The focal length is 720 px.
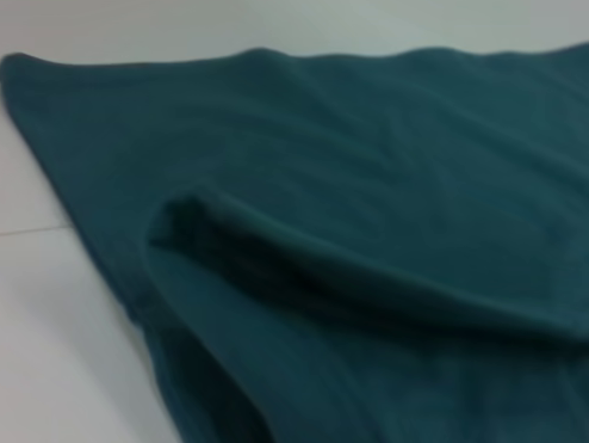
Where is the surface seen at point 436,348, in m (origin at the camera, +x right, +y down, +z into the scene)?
(0.061, 0.054, 0.311)

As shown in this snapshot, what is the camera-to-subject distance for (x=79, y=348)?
0.904 feet

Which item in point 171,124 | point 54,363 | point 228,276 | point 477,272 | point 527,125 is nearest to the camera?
point 54,363

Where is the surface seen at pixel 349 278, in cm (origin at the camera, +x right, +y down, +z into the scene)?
(2.4, 2.5, 30.9)

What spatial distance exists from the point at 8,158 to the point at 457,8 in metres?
0.515

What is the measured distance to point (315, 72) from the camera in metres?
0.533

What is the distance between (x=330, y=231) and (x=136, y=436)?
158mm

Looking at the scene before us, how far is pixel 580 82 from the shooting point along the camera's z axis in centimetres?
60.8

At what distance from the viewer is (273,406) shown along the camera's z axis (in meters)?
0.262

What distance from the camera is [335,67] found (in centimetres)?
54.8

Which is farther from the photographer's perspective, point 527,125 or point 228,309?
point 527,125

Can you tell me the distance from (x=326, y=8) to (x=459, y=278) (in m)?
0.383

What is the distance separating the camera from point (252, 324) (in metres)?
0.297

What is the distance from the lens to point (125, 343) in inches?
11.09

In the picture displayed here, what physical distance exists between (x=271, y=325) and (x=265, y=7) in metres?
0.404

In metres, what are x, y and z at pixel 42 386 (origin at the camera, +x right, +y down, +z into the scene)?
(-0.090, 0.059, 0.258)

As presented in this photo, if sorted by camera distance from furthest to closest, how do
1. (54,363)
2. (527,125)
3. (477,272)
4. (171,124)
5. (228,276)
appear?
1. (527,125)
2. (171,124)
3. (477,272)
4. (228,276)
5. (54,363)

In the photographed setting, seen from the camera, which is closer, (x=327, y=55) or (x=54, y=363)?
(x=54, y=363)

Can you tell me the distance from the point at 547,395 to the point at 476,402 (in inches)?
1.35

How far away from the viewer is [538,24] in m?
0.756

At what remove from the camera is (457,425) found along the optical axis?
27.6 centimetres

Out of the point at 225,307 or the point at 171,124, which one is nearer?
the point at 225,307

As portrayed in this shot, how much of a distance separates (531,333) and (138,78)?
28.9 centimetres
